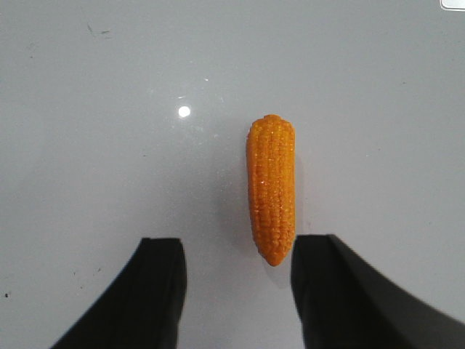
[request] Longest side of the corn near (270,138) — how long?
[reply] 0.136 m
